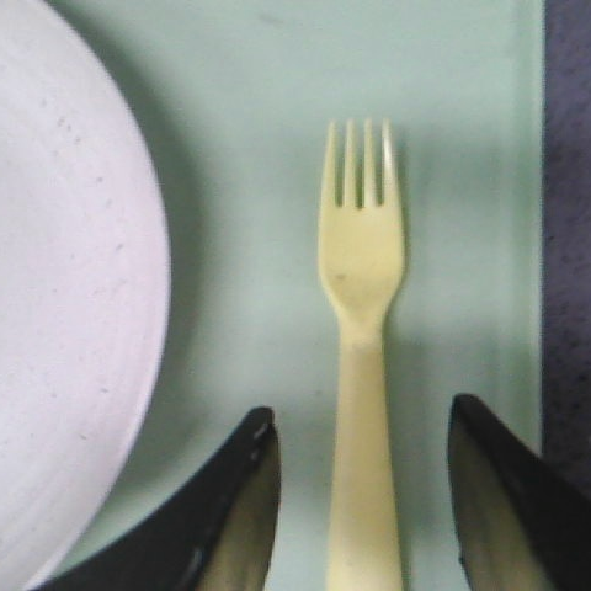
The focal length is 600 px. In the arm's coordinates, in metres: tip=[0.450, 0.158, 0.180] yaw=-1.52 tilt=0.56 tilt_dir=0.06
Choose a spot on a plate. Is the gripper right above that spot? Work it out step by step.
Plate: pixel (68, 243)
Going straight down, the gripper lands at: (374, 434)
Offset right in the picture ~ -0.087 m
Offset up in the picture ~ 0.056 m
Picture right, in the arm's axes = (cos(yaw), sin(yaw)) = (cos(-1.52), sin(-1.52)) = (0.051, -0.999)
Picture up, in the arm's axes = (-sin(yaw), cos(yaw)) = (0.999, 0.051)
Move = offset right * picture right + offset up * picture up = -0.087 * (0.051, -0.999) + 0.056 * (0.999, 0.051) = (0.052, 0.090) m
Goal = tip + move = (0.450, 0.158) + (0.052, 0.090) = (0.502, 0.248) m
Length of the move = sqrt(0.052**2 + 0.090**2) = 0.104 m
Lined up (within 0.02 m)? 0.104 >= 0.02, so no
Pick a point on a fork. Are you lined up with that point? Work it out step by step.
Fork: pixel (360, 224)
Going straight down, the gripper lands at: (374, 434)
Offset right in the picture ~ -0.003 m
Offset up in the picture ~ 0.060 m
Picture right, in the arm's axes = (cos(yaw), sin(yaw)) = (cos(-1.52), sin(-1.52)) = (0.051, -0.999)
Picture up, in the arm's axes = (-sin(yaw), cos(yaw)) = (0.999, 0.051)
Move = offset right * picture right + offset up * picture up = -0.003 * (0.051, -0.999) + 0.060 * (0.999, 0.051) = (0.060, 0.006) m
Goal = tip + move = (0.450, 0.158) + (0.060, 0.006) = (0.510, 0.164) m
Length of the move = sqrt(0.060**2 + 0.006**2) = 0.060 m
Lined up (within 0.02 m)? 0.060 >= 0.02, so no
